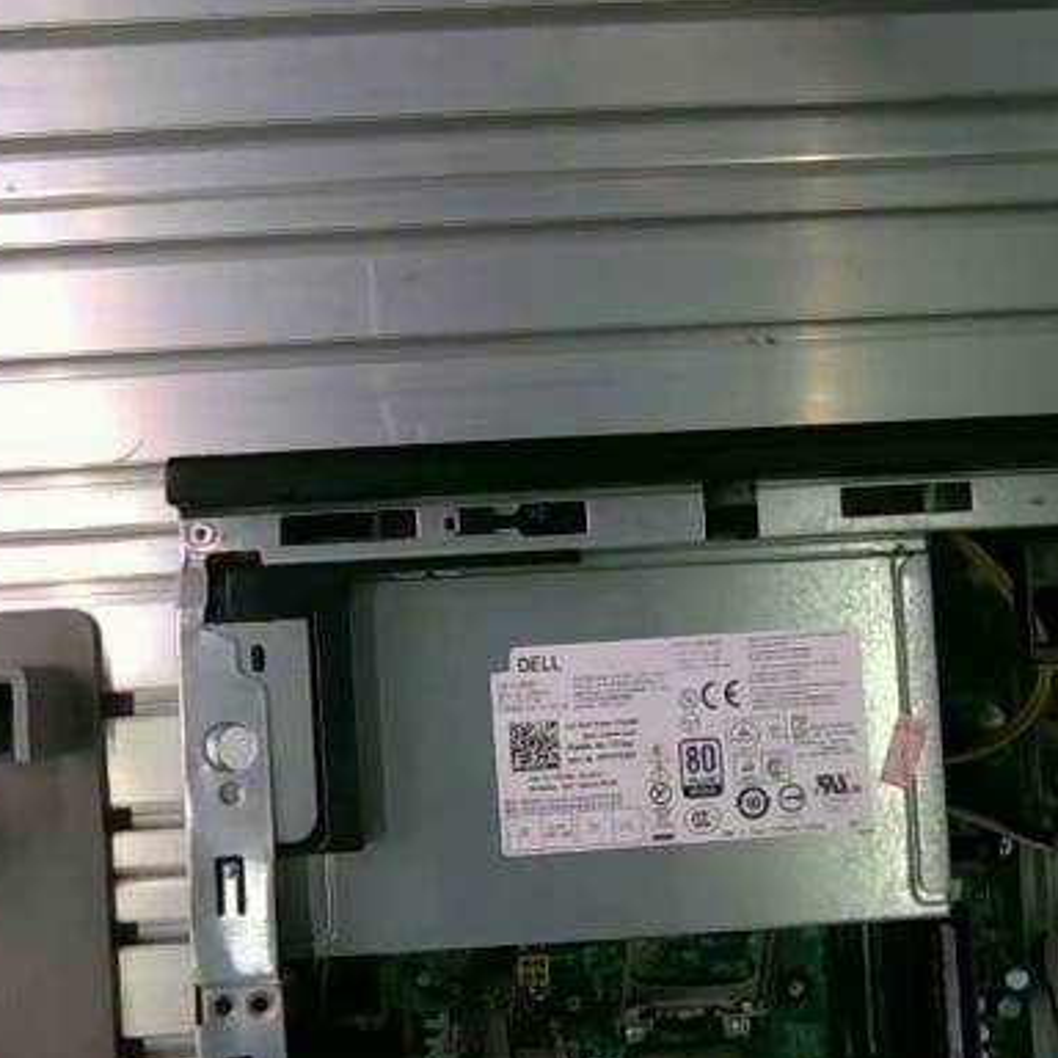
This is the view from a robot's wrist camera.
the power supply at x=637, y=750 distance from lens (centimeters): 22.4
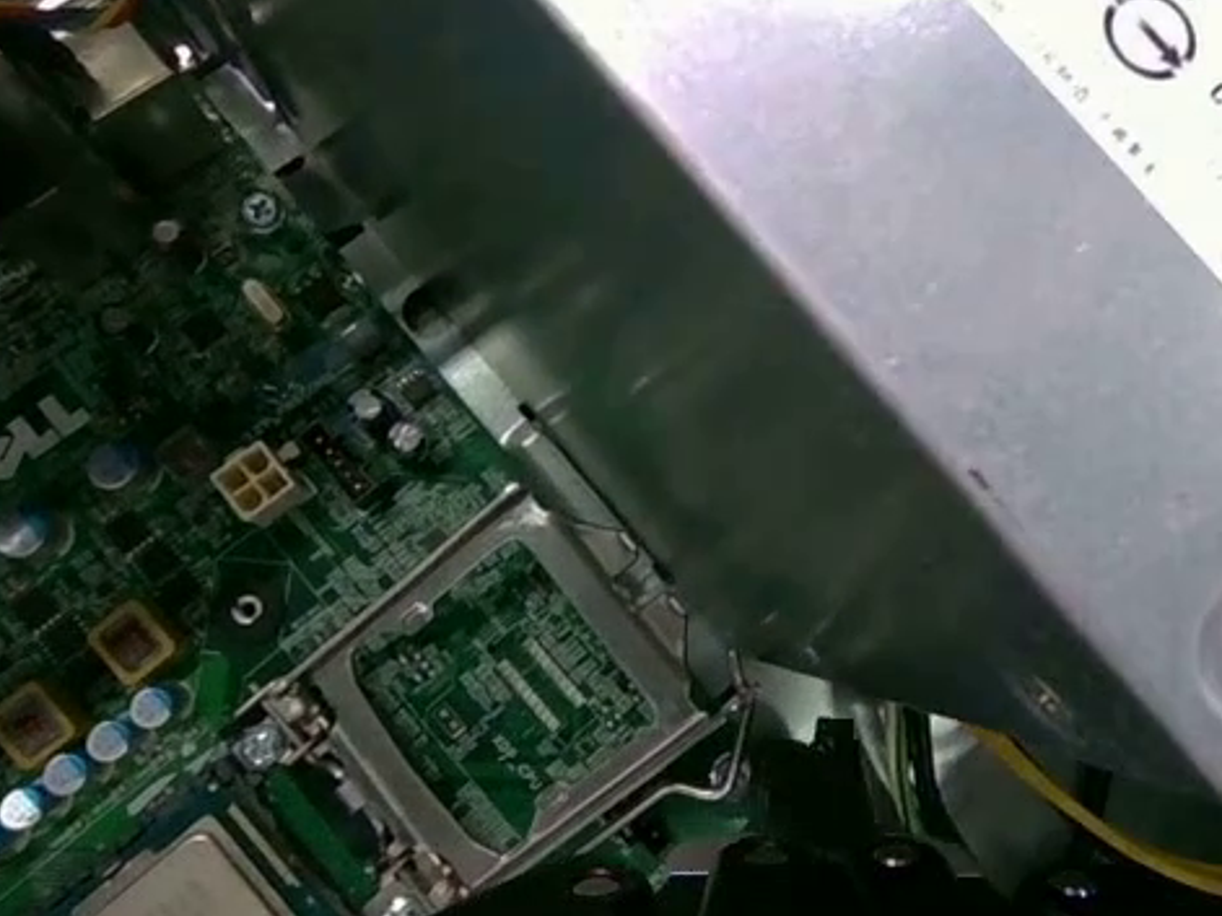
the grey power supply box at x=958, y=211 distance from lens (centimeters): 5.4
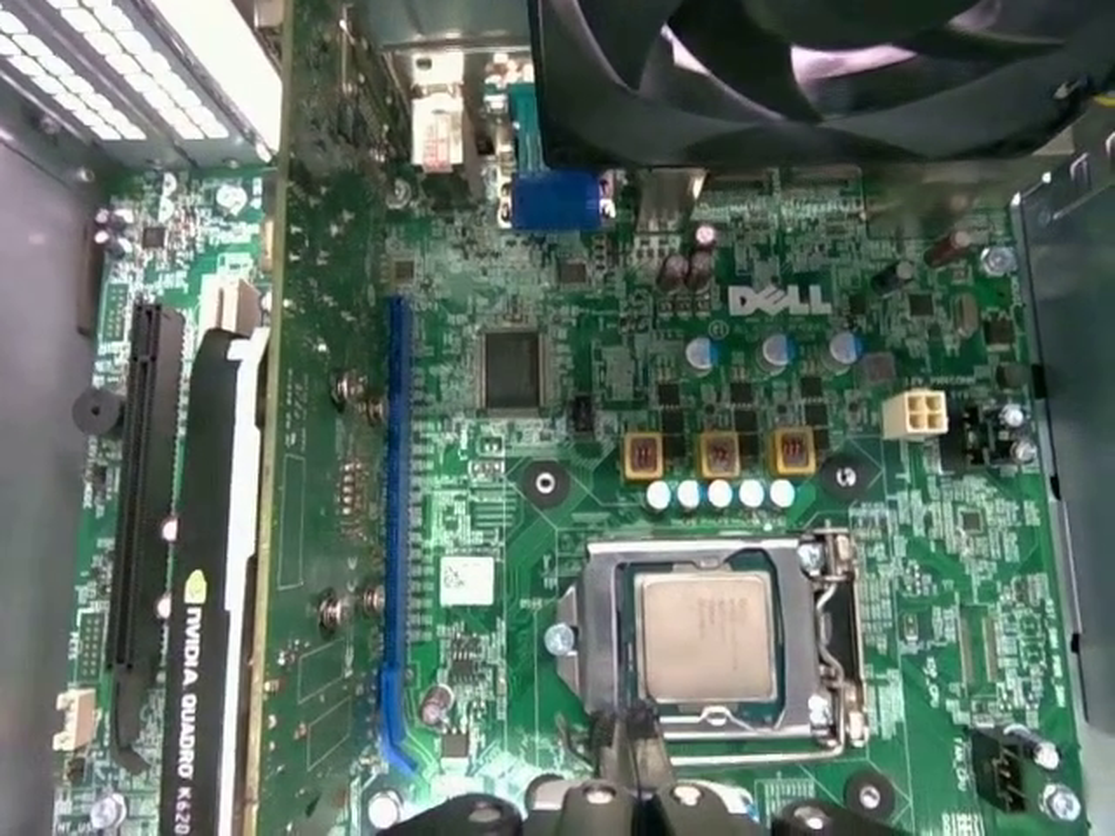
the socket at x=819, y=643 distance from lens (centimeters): 16.4
